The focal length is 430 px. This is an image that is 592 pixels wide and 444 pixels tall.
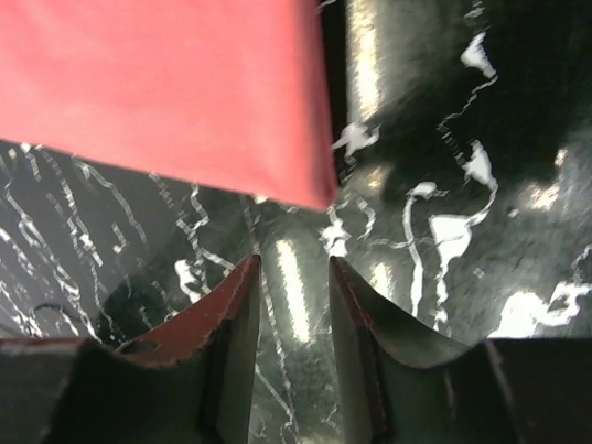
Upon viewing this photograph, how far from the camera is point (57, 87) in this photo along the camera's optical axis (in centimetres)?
16.8

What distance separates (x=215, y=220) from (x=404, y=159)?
104 mm

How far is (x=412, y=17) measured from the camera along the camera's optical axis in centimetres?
11.8

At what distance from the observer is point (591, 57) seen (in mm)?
104

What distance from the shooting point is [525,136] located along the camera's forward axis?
122 millimetres

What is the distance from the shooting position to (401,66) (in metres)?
0.13

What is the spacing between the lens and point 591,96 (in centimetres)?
10.9

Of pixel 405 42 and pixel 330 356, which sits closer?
pixel 405 42

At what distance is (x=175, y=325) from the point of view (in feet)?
0.29

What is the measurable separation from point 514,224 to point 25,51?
0.19m

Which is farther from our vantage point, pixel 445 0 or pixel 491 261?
pixel 491 261

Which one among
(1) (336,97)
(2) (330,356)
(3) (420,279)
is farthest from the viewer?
(2) (330,356)

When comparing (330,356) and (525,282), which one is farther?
(330,356)

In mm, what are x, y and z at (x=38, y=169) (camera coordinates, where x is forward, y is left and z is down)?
(269, 162, -33)

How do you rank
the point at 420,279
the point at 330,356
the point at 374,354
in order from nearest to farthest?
the point at 374,354
the point at 420,279
the point at 330,356

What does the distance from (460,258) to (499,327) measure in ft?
0.11

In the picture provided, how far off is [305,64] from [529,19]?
2.35 inches

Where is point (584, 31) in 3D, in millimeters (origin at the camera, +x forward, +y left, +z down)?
(102, -70, -46)

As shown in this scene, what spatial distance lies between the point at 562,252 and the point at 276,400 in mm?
213

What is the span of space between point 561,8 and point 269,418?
0.30 metres

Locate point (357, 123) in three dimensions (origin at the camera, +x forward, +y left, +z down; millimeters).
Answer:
(145, -21, -33)

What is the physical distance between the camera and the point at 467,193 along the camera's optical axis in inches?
5.54

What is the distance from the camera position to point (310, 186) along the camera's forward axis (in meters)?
0.16
